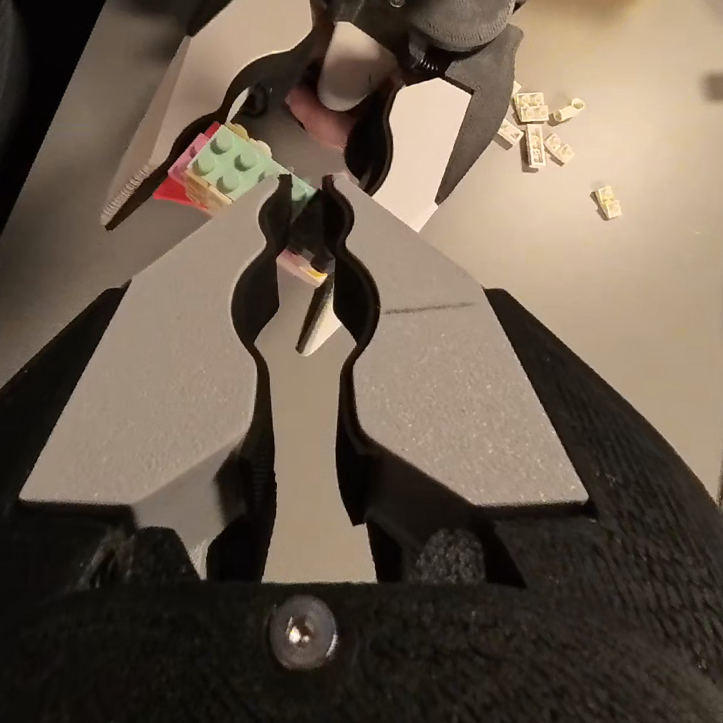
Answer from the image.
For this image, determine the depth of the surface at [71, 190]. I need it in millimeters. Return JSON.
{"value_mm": 248}

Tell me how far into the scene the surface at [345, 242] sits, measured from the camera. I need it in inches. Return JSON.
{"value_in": 4.1}

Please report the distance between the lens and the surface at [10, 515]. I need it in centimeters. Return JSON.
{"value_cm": 6.6}

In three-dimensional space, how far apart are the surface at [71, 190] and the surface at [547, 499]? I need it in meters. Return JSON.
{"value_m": 0.254}

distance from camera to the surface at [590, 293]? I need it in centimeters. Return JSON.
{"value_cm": 30.4}

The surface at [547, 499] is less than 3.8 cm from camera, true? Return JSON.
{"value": false}

